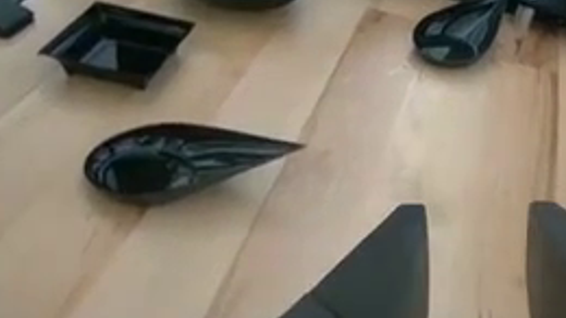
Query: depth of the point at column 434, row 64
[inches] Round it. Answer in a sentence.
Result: Measured from the camera, the point at column 434, row 64 is 17 inches away.
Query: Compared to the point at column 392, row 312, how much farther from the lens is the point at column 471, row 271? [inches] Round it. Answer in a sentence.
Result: The depth offset of the point at column 471, row 271 relative to the point at column 392, row 312 is 10 inches.
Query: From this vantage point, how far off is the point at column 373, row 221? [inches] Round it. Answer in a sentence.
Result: From where the picture was taken, the point at column 373, row 221 is about 13 inches away.
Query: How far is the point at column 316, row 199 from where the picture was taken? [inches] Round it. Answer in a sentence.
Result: Seen from the camera, the point at column 316, row 199 lies at a depth of 13 inches.
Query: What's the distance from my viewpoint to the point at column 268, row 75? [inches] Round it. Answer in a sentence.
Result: From the lens, the point at column 268, row 75 is about 17 inches away.
